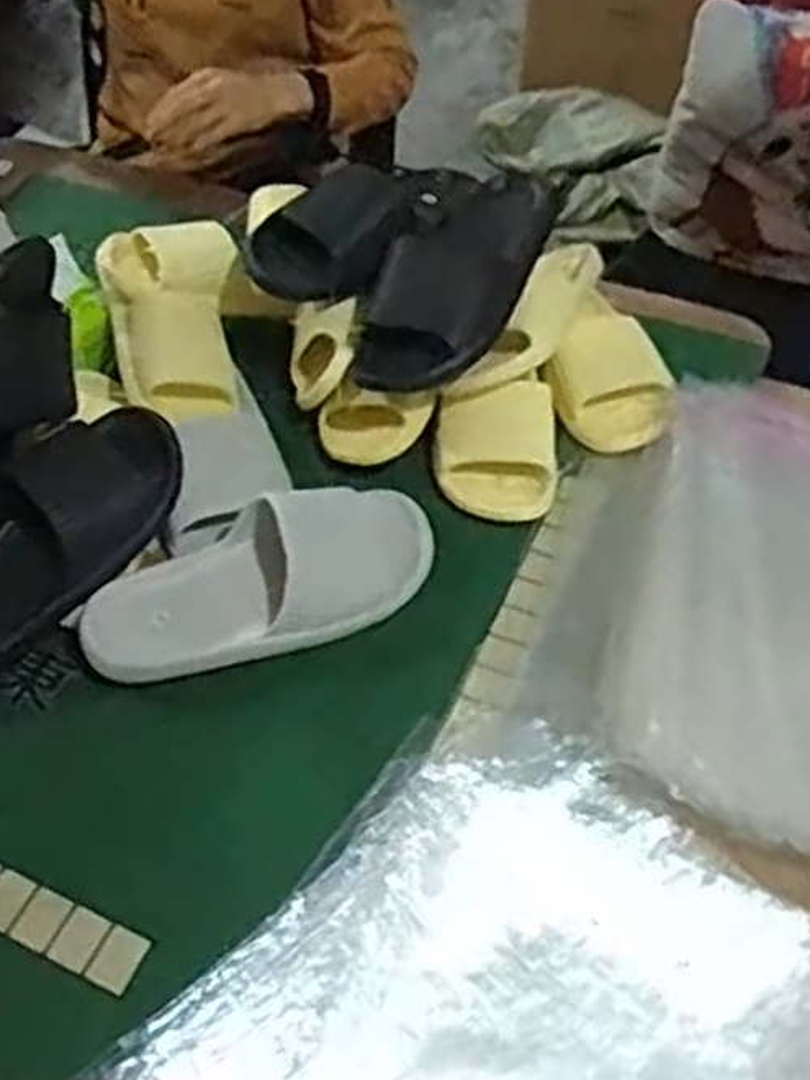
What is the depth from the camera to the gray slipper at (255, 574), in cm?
90.1
